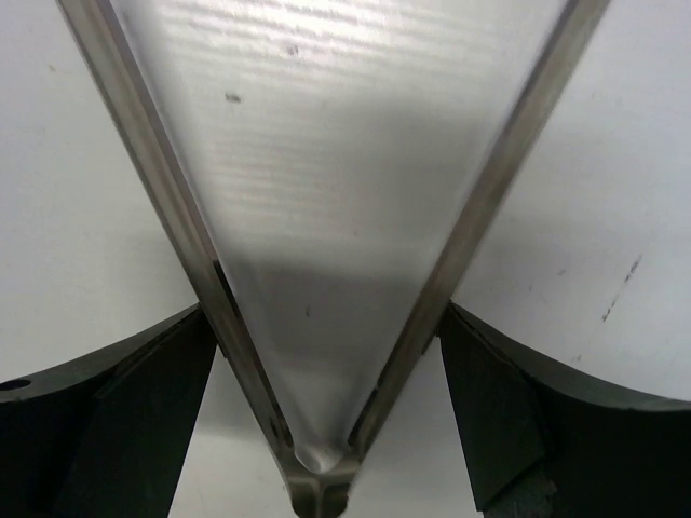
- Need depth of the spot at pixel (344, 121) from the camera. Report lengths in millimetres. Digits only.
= 127
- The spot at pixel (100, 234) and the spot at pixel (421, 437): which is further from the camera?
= spot at pixel (421, 437)
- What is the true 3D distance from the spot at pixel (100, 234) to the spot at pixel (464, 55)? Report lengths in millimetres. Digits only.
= 128
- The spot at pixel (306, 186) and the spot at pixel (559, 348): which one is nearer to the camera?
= spot at pixel (306, 186)
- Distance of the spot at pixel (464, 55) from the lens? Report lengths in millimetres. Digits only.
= 120
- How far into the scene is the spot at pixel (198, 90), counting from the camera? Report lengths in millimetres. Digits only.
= 124
